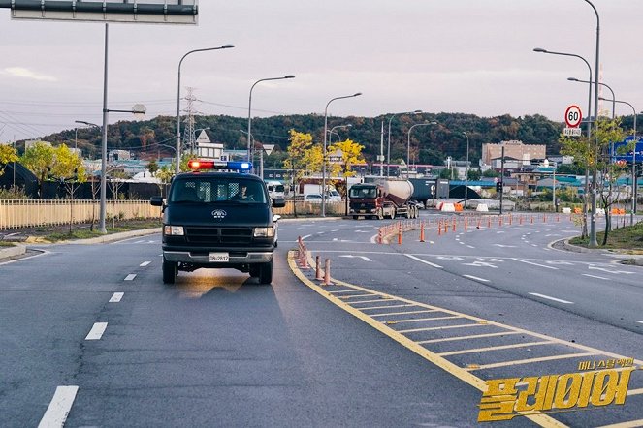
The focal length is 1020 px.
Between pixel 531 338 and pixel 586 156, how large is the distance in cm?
3709

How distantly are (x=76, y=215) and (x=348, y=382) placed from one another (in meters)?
51.5

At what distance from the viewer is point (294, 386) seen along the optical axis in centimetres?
884

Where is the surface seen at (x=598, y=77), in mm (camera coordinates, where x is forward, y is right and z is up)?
(43750, 11862, 5827)

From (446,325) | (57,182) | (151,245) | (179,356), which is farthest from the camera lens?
(57,182)

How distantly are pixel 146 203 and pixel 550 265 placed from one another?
42.6 metres

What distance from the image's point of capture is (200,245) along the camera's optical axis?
730 inches

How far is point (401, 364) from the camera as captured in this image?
1014 cm

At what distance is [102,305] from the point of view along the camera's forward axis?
1536cm

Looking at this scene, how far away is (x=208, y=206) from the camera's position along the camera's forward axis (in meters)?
19.0

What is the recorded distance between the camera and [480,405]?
8086 mm

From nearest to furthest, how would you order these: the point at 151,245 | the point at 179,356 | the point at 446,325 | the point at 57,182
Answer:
the point at 179,356 → the point at 446,325 → the point at 151,245 → the point at 57,182

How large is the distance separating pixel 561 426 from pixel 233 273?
1560 cm

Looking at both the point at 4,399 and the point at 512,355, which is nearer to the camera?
the point at 4,399

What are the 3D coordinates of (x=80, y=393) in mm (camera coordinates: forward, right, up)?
(8438, -1992, -1484)

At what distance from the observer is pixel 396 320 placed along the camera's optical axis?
46.1 ft

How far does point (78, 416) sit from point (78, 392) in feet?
3.16

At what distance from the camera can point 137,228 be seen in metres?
53.3

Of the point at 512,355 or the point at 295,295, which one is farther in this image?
the point at 295,295

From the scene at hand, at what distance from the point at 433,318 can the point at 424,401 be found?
20.3 ft

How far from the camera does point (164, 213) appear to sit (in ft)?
62.8

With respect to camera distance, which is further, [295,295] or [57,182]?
[57,182]

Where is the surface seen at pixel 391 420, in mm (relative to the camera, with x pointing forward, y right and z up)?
(7523, 514, -1523)
